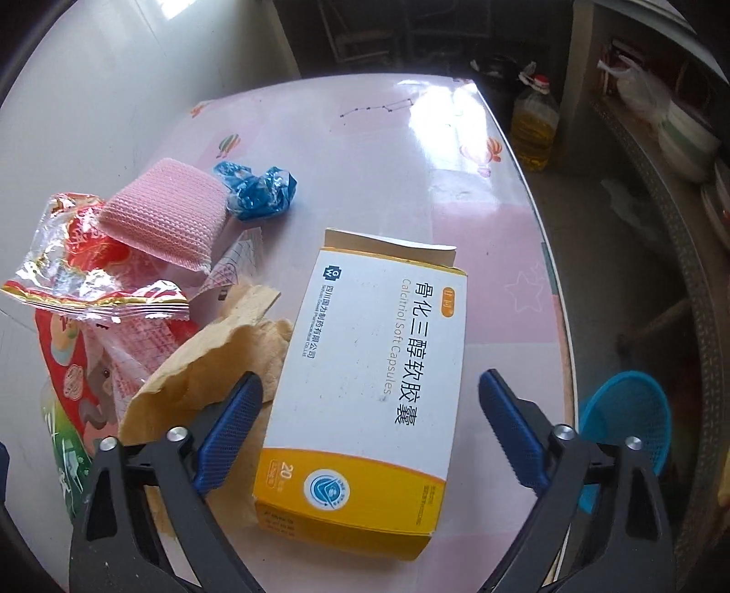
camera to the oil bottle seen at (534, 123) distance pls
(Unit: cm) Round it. 65 cm.
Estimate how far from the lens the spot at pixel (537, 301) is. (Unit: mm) 144 mm.
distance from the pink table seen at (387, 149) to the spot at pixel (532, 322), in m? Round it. 0.18 m.
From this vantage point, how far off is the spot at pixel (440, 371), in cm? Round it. 10 cm.
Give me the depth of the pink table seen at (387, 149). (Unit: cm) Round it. 22 cm.
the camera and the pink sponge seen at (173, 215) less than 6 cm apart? No.
